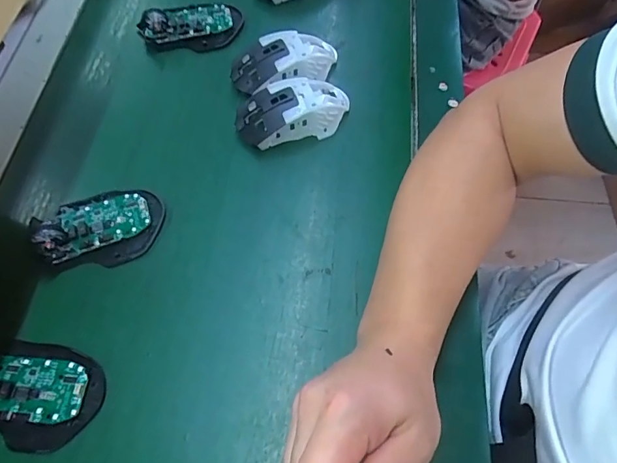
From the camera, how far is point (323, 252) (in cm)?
39.3

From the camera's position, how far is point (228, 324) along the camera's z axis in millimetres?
363

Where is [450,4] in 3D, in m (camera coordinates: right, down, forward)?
(0.167, -0.267, 0.518)

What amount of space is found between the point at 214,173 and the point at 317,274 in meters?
0.142

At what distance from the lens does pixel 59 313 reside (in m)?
0.367

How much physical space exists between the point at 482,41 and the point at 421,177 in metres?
0.547

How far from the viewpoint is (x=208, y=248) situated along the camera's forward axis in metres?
0.387

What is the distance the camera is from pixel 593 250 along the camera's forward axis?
3.716 ft

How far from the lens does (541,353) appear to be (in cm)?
35.2

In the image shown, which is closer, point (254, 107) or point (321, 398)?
point (321, 398)

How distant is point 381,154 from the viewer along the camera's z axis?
0.454 meters

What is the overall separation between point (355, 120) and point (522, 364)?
0.279 meters

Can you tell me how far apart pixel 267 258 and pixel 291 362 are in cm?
9.2

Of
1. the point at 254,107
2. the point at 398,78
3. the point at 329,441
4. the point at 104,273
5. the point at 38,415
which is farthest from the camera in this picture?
the point at 398,78

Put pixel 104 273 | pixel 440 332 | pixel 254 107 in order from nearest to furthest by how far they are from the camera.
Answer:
pixel 440 332, pixel 104 273, pixel 254 107

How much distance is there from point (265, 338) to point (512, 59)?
2.956 ft

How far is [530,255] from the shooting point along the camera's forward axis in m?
1.162

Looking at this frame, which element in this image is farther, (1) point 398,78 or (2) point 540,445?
(1) point 398,78

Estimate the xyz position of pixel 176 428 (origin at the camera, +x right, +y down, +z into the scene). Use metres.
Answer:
(-0.100, 0.149, 0.332)

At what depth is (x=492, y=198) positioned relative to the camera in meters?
0.329

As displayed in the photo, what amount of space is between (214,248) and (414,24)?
35.5 centimetres

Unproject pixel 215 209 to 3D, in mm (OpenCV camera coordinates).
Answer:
(-85, -21, 403)

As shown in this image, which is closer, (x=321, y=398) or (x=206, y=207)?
(x=321, y=398)
